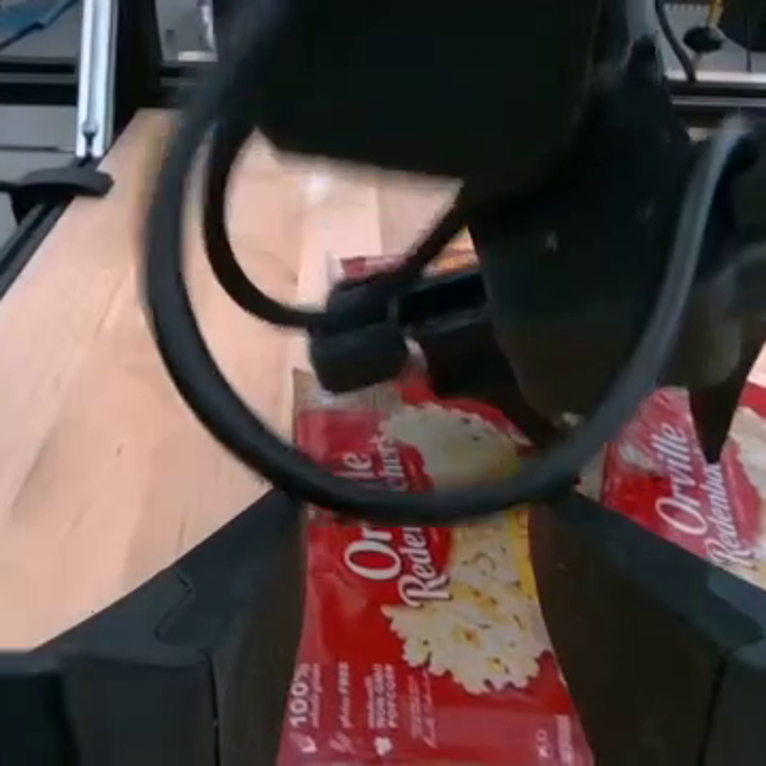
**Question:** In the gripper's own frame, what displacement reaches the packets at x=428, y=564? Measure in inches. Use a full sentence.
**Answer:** The gripper should go 0.4 in to the right, 2.9 in down and 3.5 in forward.

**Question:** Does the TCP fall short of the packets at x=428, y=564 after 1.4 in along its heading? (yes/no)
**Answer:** yes

